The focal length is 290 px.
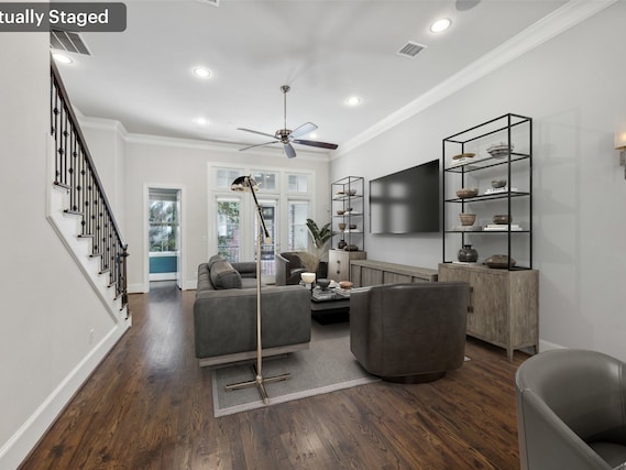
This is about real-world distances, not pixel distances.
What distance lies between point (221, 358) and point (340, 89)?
3.72 m

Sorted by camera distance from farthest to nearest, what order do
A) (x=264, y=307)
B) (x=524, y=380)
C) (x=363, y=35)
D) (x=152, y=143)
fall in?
(x=152, y=143), (x=363, y=35), (x=264, y=307), (x=524, y=380)

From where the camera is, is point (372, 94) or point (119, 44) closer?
point (119, 44)

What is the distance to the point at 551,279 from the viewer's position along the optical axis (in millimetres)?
2882

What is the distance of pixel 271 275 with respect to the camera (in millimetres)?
7038

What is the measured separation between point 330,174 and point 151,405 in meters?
6.39

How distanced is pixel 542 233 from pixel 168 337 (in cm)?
419

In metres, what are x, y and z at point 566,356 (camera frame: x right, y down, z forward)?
(0.94, 0.45, 1.11)

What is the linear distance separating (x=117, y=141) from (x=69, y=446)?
532 cm

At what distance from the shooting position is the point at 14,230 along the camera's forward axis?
1.56 m

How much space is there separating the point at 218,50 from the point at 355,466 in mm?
3855

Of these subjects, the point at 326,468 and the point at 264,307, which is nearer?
the point at 326,468

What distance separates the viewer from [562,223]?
2.80m

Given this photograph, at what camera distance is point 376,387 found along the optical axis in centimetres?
231

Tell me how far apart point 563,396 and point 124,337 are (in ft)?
12.8

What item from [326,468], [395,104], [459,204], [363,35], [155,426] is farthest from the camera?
[395,104]

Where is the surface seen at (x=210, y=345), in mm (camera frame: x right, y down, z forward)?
(-856, 916, 2402)

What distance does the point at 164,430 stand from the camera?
1.79 m

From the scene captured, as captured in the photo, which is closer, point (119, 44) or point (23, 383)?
point (23, 383)

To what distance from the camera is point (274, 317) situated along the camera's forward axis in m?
2.58

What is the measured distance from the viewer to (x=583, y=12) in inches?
103

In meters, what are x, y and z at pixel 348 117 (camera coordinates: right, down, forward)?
(0.61, -2.08, 5.16)

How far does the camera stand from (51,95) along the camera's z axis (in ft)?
6.83
